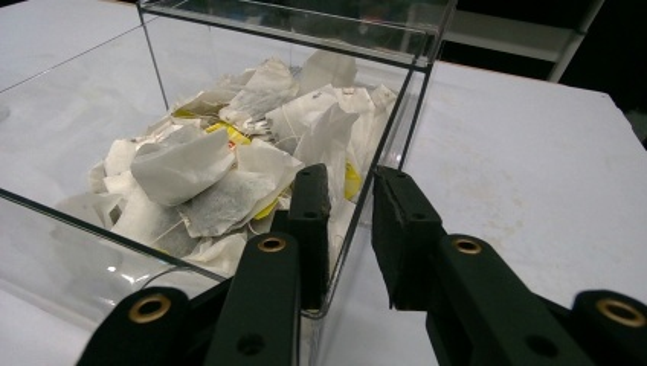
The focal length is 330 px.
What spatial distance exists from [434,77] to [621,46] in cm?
178.6

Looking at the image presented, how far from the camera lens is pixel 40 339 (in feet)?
0.514

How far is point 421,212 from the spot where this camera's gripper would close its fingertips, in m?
0.039

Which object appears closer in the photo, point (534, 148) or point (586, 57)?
point (534, 148)

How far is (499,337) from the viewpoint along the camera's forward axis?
47mm

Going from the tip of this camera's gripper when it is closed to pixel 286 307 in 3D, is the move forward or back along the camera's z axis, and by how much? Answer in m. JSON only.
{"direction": "back", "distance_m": 0.058}

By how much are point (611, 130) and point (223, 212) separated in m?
0.384

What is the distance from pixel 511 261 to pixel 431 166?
9.2 centimetres

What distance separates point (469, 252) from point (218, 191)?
10.4 cm

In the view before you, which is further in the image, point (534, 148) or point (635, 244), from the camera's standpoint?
point (534, 148)

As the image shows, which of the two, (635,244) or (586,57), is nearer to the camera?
(635,244)

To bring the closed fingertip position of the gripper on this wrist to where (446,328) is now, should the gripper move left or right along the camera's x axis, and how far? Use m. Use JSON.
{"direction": "right", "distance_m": 0.017}

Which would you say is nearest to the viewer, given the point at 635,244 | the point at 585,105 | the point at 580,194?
the point at 635,244

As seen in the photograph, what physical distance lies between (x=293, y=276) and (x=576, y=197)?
10.83 inches

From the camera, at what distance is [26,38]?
393 mm

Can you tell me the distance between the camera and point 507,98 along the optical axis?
1.190 ft

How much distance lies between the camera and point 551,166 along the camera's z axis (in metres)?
0.277

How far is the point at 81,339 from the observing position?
15.7cm

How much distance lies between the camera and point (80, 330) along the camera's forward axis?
0.160 m

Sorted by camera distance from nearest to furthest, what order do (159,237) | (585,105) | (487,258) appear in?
(487,258)
(159,237)
(585,105)

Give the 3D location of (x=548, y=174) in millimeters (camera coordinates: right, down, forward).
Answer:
(185, -7, 270)

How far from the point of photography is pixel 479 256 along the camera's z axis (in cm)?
6.5

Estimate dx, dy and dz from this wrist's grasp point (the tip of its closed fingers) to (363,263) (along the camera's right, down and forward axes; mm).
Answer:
(16, 41, 85)

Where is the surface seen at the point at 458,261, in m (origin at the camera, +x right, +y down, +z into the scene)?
(0.026, 0.015, 0.064)

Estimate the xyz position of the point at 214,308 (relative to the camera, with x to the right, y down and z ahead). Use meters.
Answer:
(-0.022, 0.025, 0.066)

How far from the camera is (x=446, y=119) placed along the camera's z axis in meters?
0.321

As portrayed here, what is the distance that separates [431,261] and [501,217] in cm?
18.6
